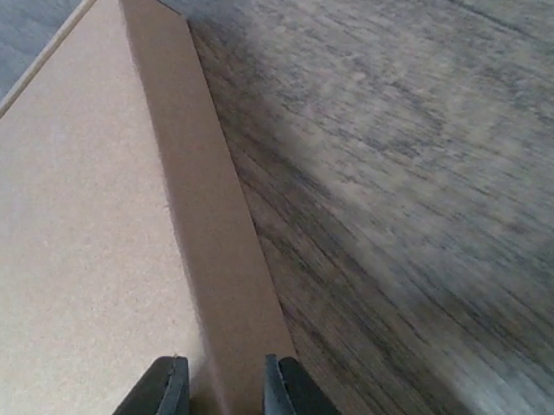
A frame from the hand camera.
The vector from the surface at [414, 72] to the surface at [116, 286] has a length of 8.0 centimeters.
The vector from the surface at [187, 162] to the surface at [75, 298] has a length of 4.4 centimeters.
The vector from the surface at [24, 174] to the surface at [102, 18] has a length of 5.5 centimeters.
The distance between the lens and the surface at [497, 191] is 9.7 centimeters.
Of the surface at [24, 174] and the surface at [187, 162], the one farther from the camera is the surface at [24, 174].
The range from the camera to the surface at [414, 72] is 11.0 centimeters.
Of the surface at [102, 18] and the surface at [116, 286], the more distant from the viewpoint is the surface at [102, 18].
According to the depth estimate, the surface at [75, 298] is 12.2 centimeters from the camera.
